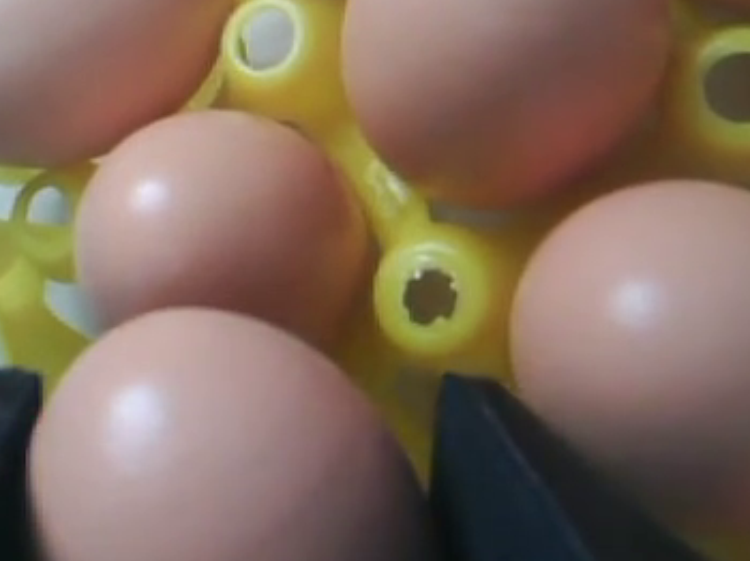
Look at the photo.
Going by the picture alone, is the brown egg up or down from the tray lattice? One word.
=> down
The tray lattice doesn't move. Which way, right or left, does the brown egg need to travel in the image to reach it?
=> right
With the brown egg as the destination, does the tray lattice travel closer to the camera or farther from the camera?
=> closer
